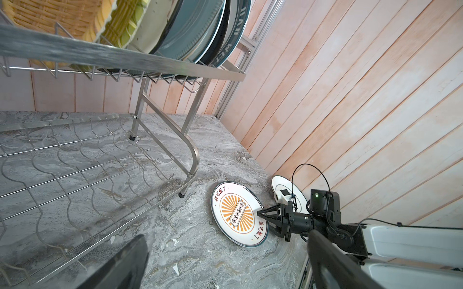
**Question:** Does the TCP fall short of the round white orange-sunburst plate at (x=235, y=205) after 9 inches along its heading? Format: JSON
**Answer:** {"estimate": true}

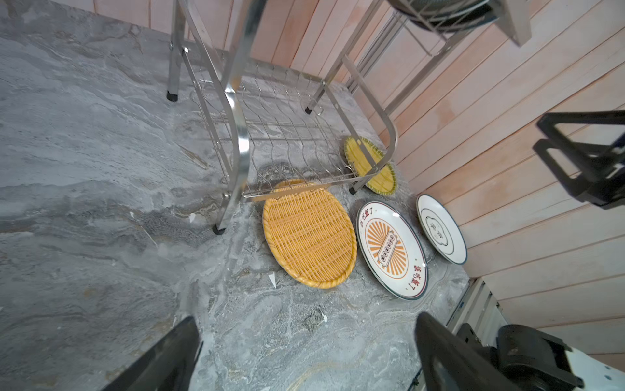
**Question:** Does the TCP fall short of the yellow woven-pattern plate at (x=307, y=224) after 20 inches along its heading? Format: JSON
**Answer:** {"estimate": false}

